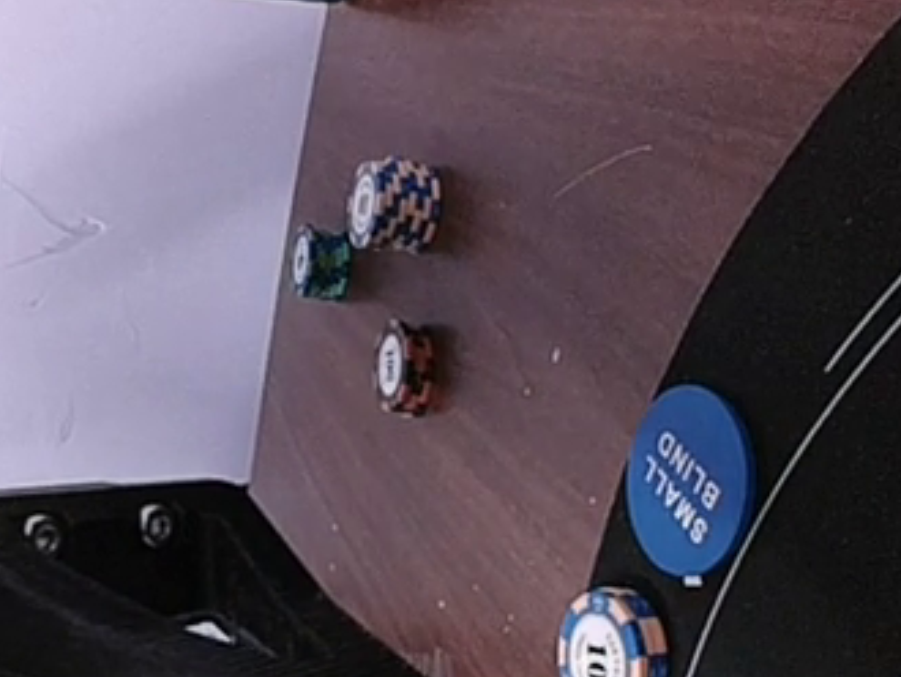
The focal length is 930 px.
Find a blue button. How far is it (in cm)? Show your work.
Pixel: (692, 470)
Opposite edges: (690, 386), (690, 574)
Apparent span = 574 - 386 = 188 px
Actual span ≈ 4.8 cm
Depth = focal length × actual span / apparent span = 930 × 4.8 / 188 = 23.7 cm
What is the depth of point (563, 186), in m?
0.298
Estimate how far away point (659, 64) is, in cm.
24.9
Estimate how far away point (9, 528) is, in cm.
13.0
